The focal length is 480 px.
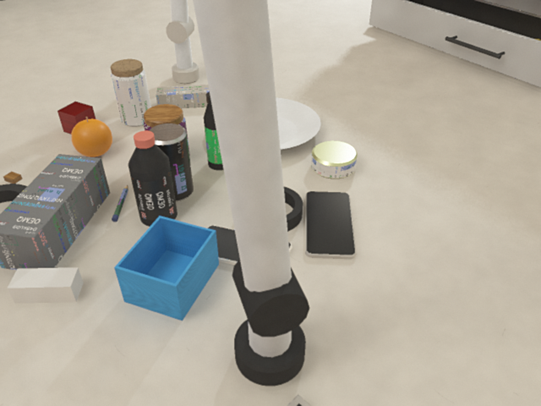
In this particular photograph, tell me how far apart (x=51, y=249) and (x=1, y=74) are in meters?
0.801

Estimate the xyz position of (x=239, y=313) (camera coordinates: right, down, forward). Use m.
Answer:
(-0.041, 0.148, 0.646)

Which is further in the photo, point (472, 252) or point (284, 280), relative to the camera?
point (472, 252)

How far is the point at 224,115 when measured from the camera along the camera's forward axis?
1.180 ft

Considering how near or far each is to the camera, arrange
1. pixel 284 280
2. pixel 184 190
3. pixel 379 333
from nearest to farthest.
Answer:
pixel 284 280 → pixel 379 333 → pixel 184 190

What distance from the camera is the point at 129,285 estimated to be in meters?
0.632

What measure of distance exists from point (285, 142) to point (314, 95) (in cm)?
23.8

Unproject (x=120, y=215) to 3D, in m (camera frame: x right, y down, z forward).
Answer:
(-0.252, 0.021, 0.809)

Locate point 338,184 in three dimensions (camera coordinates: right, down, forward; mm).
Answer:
(124, -33, 875)

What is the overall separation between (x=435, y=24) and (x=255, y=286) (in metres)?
1.144

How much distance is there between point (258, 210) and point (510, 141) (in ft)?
2.550

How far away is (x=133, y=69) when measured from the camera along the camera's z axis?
3.180ft

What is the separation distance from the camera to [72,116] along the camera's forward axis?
98.3 cm

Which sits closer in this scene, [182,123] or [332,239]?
[332,239]

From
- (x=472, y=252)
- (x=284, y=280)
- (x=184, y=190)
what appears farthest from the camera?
(x=184, y=190)

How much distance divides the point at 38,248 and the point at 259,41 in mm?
495

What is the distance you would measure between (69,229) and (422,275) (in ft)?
1.755

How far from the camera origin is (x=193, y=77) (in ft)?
3.967

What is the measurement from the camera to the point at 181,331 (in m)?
0.623

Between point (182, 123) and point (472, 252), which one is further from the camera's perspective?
point (182, 123)

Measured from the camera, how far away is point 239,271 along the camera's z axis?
0.519 m

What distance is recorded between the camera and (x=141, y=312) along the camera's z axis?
648mm

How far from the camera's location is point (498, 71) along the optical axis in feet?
4.086
